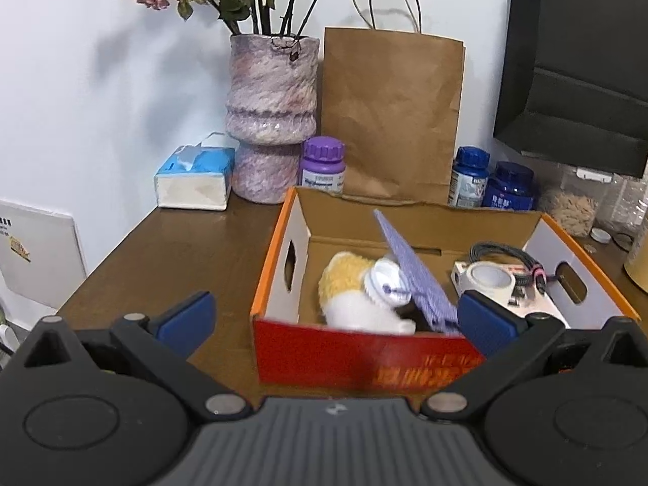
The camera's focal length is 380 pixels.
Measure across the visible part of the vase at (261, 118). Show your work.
Actual size ≈ 12.4 cm
Endpoints: (226, 117), (315, 122)
Size in the image = √((315 - 226)² + (122 - 117)²) = 89 px
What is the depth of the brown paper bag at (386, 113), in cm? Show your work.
Actual size ≈ 20.0 cm
Endpoints: (321, 108), (457, 120)
Size in the image = √((457 - 321)² + (120 - 108)²) = 137 px
Distance = focal length × actual size / size in the image = 380 × 20.0 / 137 = 55.5 cm
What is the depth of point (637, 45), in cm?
40.1
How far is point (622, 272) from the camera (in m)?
0.45
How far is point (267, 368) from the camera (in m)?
0.25
